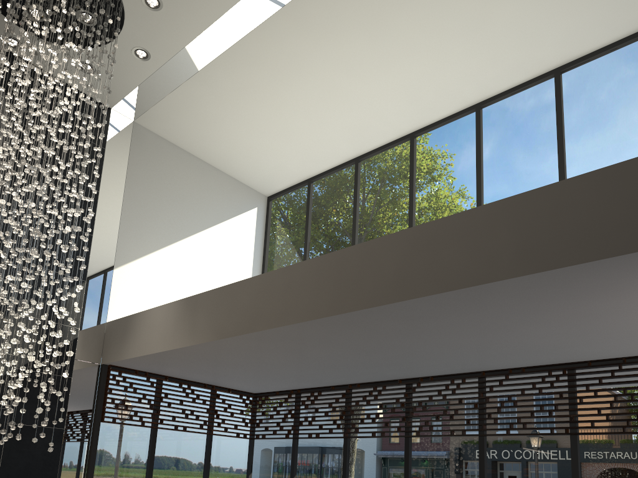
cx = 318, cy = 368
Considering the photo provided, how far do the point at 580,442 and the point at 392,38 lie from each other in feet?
14.0

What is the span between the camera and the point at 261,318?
438 centimetres

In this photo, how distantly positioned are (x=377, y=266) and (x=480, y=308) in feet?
2.44

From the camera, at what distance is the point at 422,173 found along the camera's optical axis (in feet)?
21.3

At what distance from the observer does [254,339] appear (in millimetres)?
4636

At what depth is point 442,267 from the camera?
131 inches

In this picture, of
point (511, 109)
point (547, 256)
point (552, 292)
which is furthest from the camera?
point (511, 109)

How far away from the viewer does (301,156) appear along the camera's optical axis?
7.32 m

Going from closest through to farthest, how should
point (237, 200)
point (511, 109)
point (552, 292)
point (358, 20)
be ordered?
1. point (552, 292)
2. point (358, 20)
3. point (511, 109)
4. point (237, 200)

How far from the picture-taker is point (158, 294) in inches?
267

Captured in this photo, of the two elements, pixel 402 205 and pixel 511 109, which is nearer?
pixel 511 109

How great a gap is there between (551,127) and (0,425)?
5839 mm

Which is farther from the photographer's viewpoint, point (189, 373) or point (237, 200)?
point (237, 200)

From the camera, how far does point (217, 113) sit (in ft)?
21.4

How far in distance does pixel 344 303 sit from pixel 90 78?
454cm

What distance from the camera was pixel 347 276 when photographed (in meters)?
3.83

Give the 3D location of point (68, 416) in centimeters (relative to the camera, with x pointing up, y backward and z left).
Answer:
(-53, -580, 270)

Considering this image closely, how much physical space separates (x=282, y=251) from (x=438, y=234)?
486 centimetres

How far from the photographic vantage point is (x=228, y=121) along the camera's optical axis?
6675 mm

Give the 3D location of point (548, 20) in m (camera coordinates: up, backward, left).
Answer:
(3.24, -5.00, -2.14)

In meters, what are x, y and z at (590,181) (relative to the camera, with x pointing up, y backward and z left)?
(0.97, -2.80, -1.42)

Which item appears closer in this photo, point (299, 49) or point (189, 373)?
point (299, 49)

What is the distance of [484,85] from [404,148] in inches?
47.8
